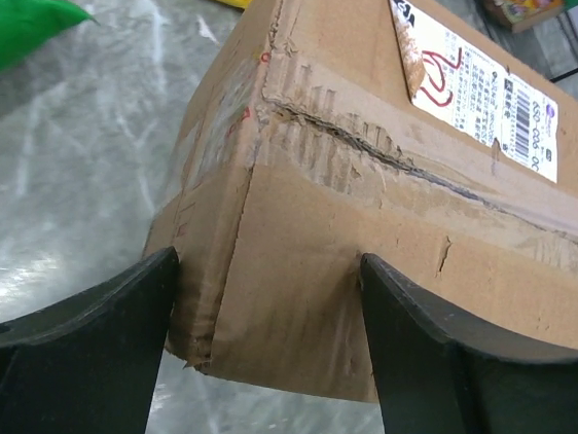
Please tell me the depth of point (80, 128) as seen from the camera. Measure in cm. 28.5 cm
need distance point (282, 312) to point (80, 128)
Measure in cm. 23.3 cm
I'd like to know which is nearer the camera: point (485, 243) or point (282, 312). point (282, 312)
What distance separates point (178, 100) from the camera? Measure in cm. 32.2 cm
